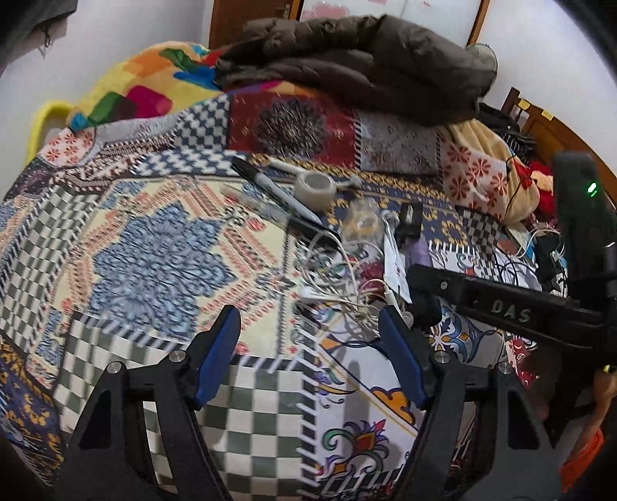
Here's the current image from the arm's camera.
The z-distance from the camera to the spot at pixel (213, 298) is 154 mm.
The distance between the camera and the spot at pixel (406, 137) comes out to 339 mm.
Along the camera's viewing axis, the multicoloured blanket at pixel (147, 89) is 339 mm out.
